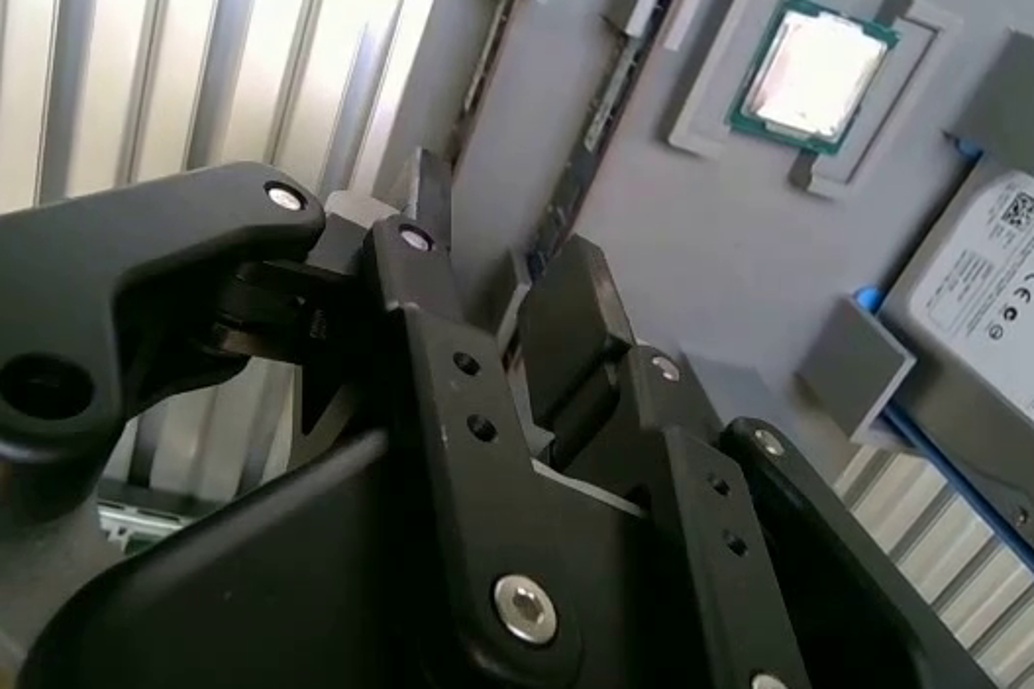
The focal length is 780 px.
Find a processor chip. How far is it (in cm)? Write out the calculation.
Position in the image: (817, 61)
Opposite edges: (783, 142), (840, 15)
Size in pixels = sqrt((840 - 783)^2 + (142 - 15)^2) = 139 px
Real size: about 3.6 cm
Distance from the camera = focal length * real size / size in pixels = 780 * 3.6 / 139 = 20.2 cm
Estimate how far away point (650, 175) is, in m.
0.235
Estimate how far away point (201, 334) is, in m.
0.099
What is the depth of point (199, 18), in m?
0.211
